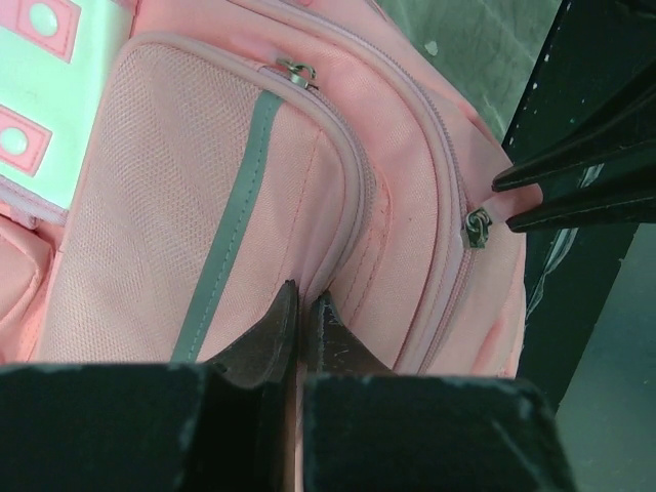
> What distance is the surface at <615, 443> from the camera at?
~12.2 inches.
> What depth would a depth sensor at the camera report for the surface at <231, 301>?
~6.2 inches.
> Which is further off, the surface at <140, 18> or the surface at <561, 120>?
The surface at <561, 120>.
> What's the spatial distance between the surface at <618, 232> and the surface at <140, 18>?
~13.1 inches.
